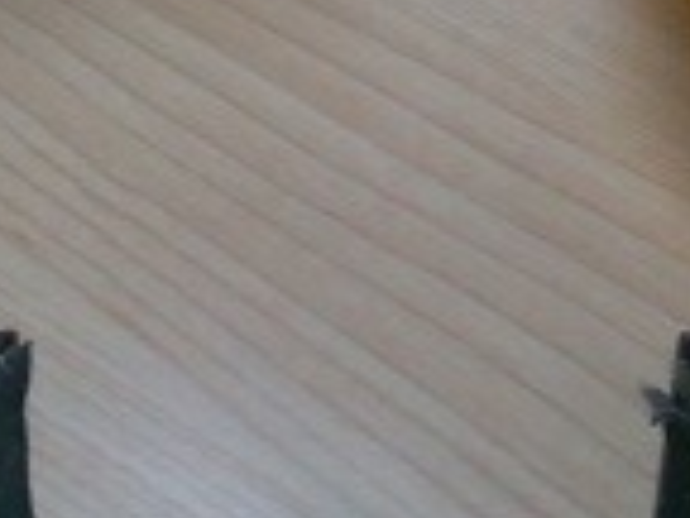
> Which one is more distant from the lens: the spot at (471, 491) or the spot at (184, 122)? Reply in plain English.
The spot at (184, 122) is farther.
> Which one is more distant from the lens: the spot at (2, 256) or the spot at (673, 155)? Reply in plain English.
The spot at (673, 155) is farther.
> Which one is more distant from the lens: the spot at (289, 482) or the spot at (519, 184)? Reply in plain English.
The spot at (519, 184) is farther.
> Where along the depth axis is the spot at (232, 127), counting from the camera? Reply in plain English.
About 17.8 cm from the camera.
